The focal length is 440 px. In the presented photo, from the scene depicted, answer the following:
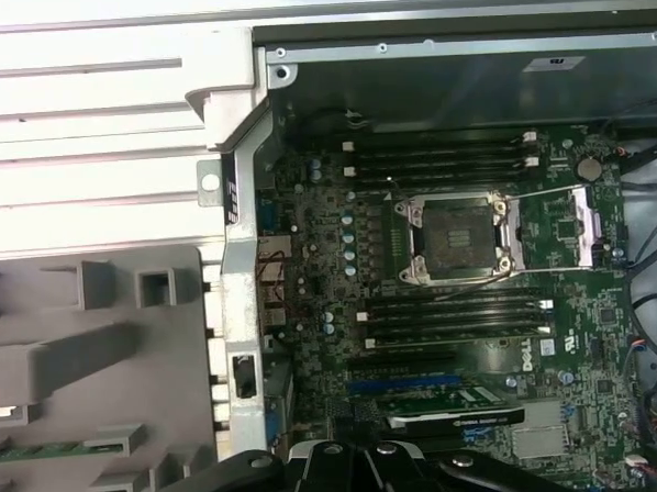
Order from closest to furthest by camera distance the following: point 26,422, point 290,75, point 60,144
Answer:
1. point 290,75
2. point 26,422
3. point 60,144

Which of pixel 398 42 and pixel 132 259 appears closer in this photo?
pixel 398 42

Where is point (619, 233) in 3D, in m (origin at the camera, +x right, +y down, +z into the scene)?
(0.246, -0.011, 0.366)

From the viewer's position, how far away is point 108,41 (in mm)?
381

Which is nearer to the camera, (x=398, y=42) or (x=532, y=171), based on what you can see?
(x=398, y=42)

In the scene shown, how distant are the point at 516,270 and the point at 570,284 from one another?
50 mm

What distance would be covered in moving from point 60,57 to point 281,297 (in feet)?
0.95

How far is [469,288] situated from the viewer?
358 mm

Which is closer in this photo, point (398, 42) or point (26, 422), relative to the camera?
point (398, 42)

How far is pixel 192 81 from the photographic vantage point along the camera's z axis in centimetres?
21.2

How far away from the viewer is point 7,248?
36.8cm

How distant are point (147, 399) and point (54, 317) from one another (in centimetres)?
10.4

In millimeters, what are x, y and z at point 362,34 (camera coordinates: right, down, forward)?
(16, -103, 213)

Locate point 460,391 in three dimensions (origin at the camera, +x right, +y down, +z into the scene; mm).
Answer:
(98, 108, 318)

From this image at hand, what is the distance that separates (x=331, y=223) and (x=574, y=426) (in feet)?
0.86

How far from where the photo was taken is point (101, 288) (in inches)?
13.78

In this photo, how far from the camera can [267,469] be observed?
10.2cm

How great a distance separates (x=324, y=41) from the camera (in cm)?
21.3

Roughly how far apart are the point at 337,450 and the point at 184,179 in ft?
1.03

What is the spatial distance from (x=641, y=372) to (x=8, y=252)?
1.823ft

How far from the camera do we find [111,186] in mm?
374

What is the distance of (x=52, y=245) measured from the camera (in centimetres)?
37.0

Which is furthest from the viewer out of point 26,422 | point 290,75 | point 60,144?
point 60,144
